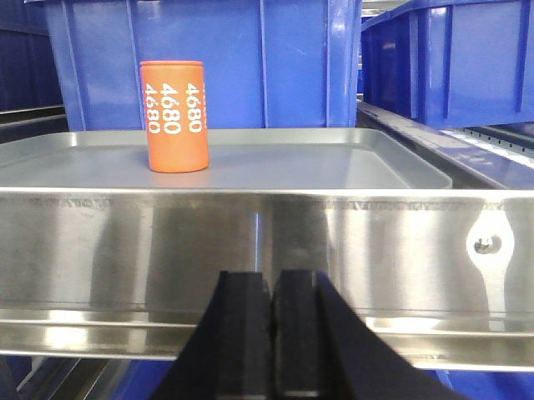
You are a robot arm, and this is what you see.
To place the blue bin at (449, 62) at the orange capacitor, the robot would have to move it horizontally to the left in the image.
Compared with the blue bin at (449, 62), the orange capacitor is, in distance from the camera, closer.
